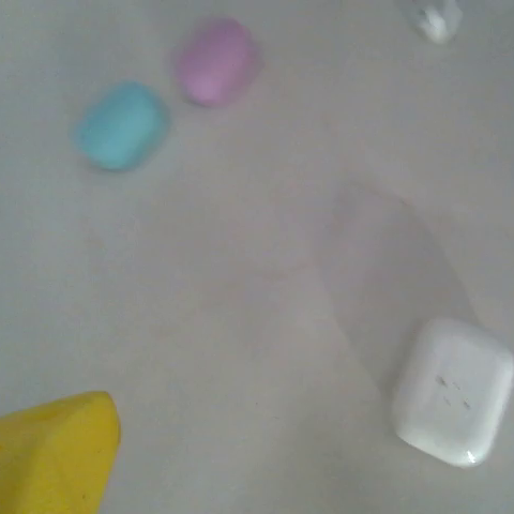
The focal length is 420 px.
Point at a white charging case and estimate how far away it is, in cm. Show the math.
Pixel: (453, 391)
Opposite edges: (431, 454), (475, 325)
Apparent size = sqrt((475 - 431)**2 + (454 - 325)**2) = 136 px
Actual size ~ 6.4 cm
Depth = focal length * actual size / apparent size = 420 * 6.4 / 136 = 19.8 cm
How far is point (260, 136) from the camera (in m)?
0.272
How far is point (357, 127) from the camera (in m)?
0.262
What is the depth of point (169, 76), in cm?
30.6
